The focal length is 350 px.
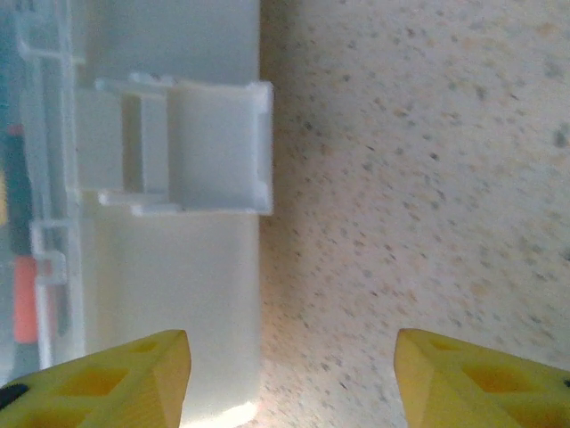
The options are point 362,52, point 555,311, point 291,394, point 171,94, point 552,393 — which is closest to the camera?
point 552,393

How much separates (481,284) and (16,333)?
0.484 feet

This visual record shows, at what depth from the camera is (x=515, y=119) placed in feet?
0.32

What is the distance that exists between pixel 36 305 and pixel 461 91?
0.499ft

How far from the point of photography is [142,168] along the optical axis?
0.369 feet

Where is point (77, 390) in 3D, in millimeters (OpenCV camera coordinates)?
(-42, 35, 69)

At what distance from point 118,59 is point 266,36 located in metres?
0.10

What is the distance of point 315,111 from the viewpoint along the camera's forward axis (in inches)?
6.25

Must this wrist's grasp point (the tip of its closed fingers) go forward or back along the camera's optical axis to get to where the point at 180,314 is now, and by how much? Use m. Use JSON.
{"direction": "forward", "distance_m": 0.038}

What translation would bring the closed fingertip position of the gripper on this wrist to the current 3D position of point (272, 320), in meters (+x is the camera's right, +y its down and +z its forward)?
(-0.009, 0.022, 0.100)

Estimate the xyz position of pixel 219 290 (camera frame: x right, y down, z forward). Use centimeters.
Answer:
(-2.6, 2.9, 13.8)

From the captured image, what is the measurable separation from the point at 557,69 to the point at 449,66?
0.03 m

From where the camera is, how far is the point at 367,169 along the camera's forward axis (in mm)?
138

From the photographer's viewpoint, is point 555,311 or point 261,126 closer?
point 555,311

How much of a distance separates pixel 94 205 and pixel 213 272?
4.8 centimetres

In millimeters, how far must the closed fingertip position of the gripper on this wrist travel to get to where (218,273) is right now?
54

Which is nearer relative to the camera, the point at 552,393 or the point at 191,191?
the point at 552,393

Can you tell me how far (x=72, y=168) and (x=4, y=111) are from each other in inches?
1.13

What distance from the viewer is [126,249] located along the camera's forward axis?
4.67 inches

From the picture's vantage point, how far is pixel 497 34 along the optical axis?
0.324ft

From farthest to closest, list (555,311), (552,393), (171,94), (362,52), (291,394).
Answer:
(291,394)
(362,52)
(171,94)
(555,311)
(552,393)

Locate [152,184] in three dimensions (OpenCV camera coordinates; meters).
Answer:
(-0.044, -0.011, 0.114)

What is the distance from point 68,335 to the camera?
0.11 meters

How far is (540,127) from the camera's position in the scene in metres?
0.09

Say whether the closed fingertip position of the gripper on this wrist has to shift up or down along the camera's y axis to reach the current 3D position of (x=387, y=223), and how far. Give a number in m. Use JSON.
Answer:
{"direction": "up", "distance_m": 0.032}

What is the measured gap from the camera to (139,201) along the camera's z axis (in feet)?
0.37

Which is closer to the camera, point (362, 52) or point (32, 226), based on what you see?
point (32, 226)
